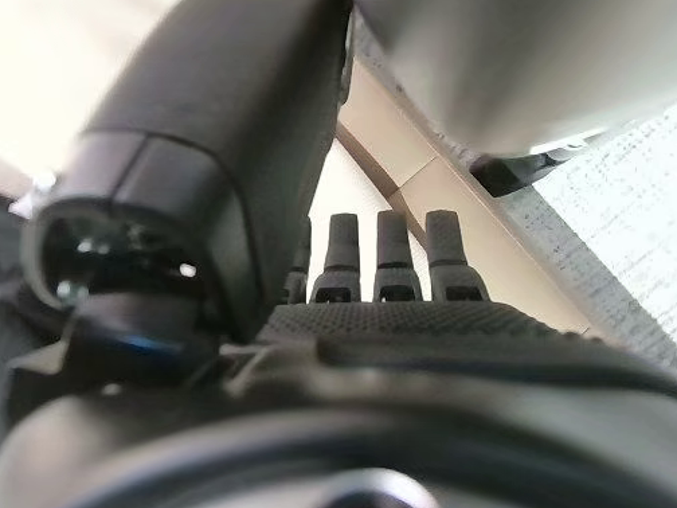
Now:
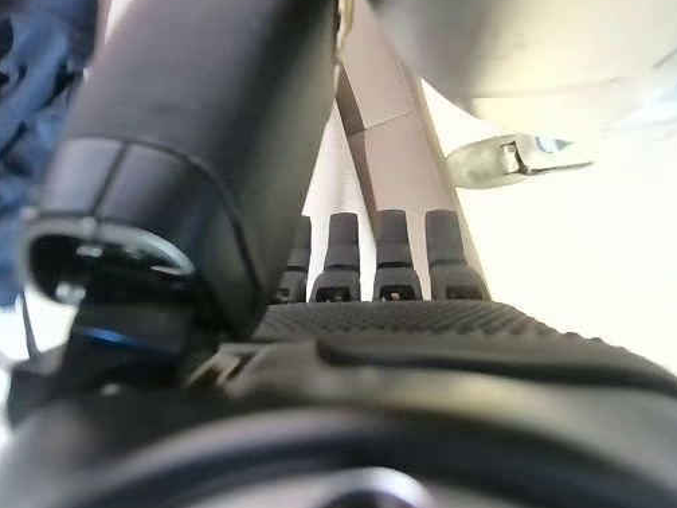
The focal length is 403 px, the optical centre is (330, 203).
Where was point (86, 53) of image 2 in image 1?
hidden
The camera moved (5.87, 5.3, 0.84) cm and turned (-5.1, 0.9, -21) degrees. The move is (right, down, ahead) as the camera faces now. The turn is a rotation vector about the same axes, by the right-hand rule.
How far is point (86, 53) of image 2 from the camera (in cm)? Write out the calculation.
In image 1: hidden, so can't triangulate
Depth by eye ≈ 43.1 cm
